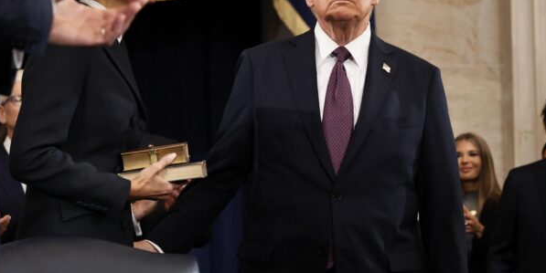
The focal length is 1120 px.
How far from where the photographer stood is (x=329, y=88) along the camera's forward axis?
319 cm

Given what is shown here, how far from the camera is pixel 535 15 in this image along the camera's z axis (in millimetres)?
6951

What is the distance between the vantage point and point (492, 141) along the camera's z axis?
7.06 meters

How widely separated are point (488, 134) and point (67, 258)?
214 inches

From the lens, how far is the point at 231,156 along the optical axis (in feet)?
10.5

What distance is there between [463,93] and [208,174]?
13.5 ft

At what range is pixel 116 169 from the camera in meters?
2.81

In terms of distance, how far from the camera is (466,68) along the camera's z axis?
709cm

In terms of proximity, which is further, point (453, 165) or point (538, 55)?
point (538, 55)

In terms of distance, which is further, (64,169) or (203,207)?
(203,207)

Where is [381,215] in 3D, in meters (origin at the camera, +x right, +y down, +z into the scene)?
(0.30, 0.22, 3.03)

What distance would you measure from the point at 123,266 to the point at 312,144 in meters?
1.22

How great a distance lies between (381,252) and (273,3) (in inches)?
145

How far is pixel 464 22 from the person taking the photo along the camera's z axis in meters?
7.12

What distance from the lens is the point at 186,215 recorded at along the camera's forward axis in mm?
3113

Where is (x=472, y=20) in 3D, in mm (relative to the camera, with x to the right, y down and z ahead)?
(1273, -742, 7131)

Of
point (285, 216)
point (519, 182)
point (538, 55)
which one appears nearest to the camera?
point (285, 216)

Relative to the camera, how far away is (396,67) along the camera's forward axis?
10.6ft

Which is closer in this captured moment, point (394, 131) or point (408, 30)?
point (394, 131)

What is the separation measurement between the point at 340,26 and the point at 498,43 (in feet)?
13.4

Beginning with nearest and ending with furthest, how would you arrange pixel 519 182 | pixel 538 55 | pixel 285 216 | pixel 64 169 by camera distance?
pixel 64 169 < pixel 285 216 < pixel 519 182 < pixel 538 55

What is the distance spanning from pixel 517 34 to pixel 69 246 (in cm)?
543

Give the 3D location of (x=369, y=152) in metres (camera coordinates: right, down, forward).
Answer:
(0.26, 0.04, 3.06)
